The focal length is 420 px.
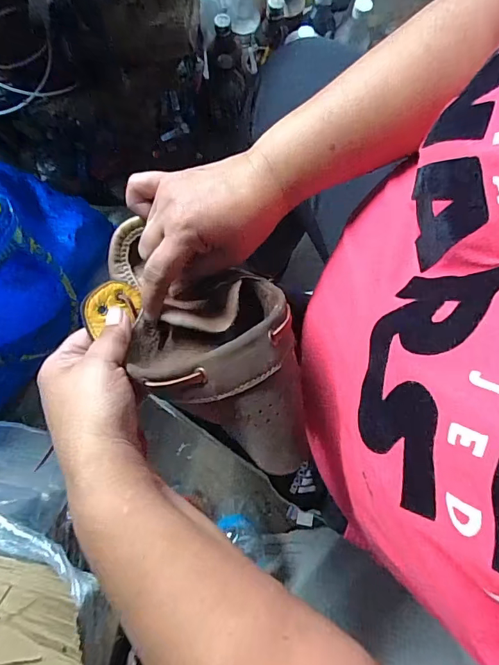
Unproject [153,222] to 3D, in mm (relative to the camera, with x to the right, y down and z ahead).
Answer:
(-68, -78, 288)

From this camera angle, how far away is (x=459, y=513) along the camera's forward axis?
0.144 metres

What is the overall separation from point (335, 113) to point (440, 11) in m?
0.087

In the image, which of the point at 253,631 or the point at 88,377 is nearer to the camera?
the point at 253,631

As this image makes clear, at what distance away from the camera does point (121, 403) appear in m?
0.248

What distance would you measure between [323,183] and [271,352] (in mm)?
138

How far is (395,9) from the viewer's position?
0.915 metres

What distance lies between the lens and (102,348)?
0.878 feet

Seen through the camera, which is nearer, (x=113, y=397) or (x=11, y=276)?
(x=113, y=397)

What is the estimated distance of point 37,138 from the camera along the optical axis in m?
0.772

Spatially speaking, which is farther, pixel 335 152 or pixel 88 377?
pixel 335 152

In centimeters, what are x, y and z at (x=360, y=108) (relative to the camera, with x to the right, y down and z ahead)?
(7.3, -14.8, 26.6)

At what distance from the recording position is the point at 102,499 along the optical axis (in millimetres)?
222

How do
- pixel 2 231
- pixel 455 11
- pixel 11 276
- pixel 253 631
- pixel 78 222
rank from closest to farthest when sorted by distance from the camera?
pixel 253 631 → pixel 455 11 → pixel 2 231 → pixel 11 276 → pixel 78 222

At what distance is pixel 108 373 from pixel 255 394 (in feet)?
0.296

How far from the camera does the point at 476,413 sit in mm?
148

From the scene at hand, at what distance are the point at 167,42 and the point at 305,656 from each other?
25.39 inches

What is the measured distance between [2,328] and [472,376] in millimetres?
548

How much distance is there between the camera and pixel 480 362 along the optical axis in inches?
6.26

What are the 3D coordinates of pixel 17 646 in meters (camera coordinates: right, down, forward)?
(-0.154, 0.206, 0.291)

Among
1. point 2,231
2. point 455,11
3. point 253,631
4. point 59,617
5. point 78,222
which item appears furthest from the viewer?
point 78,222

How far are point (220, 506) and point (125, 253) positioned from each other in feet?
1.747

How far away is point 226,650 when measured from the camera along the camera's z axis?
204 millimetres
